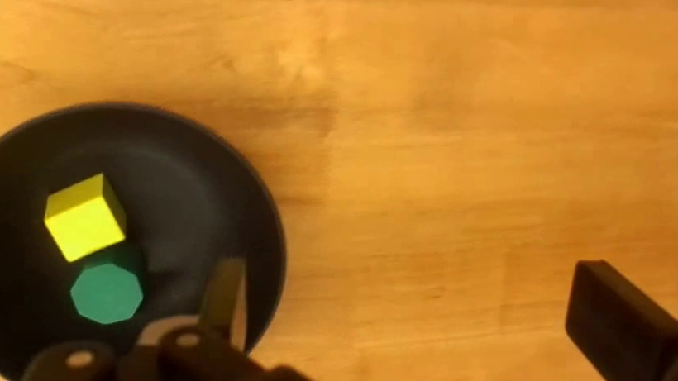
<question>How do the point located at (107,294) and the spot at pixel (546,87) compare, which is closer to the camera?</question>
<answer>point located at (107,294)</answer>
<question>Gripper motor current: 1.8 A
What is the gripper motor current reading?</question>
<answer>The gripper motor current is 1.8 A.</answer>
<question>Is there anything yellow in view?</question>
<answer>Yes, there is a yellow block.</answer>
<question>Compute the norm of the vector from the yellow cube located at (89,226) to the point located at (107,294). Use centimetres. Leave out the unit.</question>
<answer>4.5</answer>
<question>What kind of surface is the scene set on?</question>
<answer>It is set on a light brown wooden surface with visible grain.</answer>
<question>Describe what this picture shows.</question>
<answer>A round black dish holding a yellow block and a green block sits on a wooden surface, with dark gripper parts at the edges of the view.</answer>
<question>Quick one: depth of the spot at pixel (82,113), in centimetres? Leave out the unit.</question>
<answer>28.9</answer>
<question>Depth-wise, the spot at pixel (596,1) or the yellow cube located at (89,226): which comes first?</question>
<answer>yellow cube located at (89,226)</answer>
